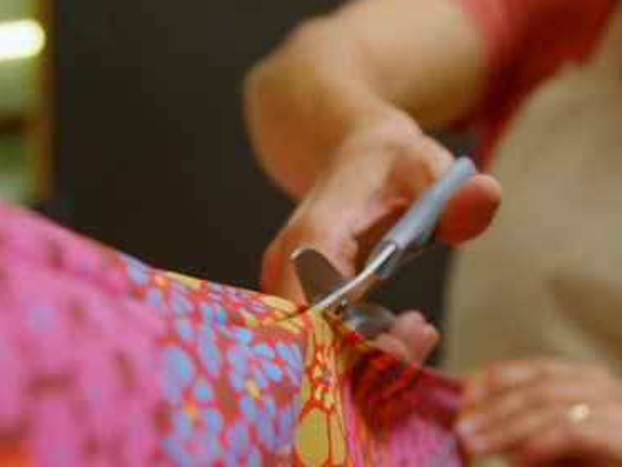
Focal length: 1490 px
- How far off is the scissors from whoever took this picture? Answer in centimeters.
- Roughly 84.4 centimeters.
